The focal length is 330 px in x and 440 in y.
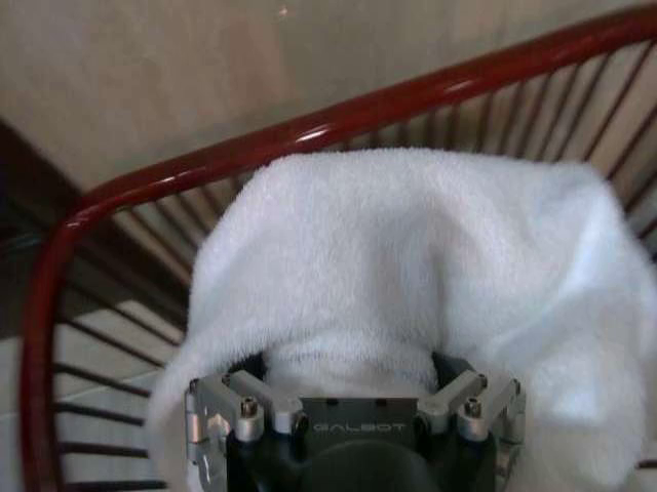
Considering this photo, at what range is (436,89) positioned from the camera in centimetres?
18.8

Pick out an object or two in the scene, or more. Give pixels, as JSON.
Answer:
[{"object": "white towel", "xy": [432, 267]}]
